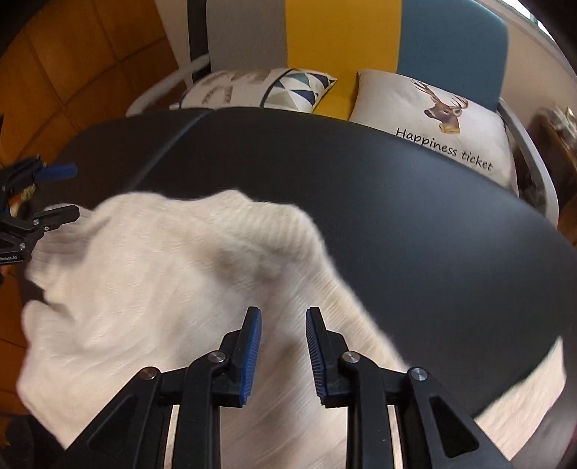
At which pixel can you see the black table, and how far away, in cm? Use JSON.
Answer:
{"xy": [362, 171], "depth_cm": 24.8}

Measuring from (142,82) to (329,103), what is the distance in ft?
3.545

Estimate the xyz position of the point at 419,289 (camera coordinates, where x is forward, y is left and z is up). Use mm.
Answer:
(171, -115, -46)

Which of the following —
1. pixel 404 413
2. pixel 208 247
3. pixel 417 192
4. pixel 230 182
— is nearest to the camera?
pixel 404 413

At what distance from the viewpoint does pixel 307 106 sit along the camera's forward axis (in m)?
0.569

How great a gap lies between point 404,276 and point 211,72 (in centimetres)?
108.1

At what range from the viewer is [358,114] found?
1.718ft

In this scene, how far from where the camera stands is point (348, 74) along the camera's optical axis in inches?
24.24

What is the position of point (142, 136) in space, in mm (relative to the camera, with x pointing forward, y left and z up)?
(408, 330, 232)

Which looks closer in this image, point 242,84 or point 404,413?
point 404,413

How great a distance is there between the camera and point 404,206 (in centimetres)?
21.7

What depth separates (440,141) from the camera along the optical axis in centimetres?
42.7

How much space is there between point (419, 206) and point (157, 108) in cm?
87.9

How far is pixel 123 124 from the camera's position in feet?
1.634

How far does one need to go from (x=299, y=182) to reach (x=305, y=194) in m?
0.019

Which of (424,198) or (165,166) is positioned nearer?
(424,198)

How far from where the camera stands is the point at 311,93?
0.586 meters

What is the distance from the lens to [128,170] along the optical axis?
34.1 cm
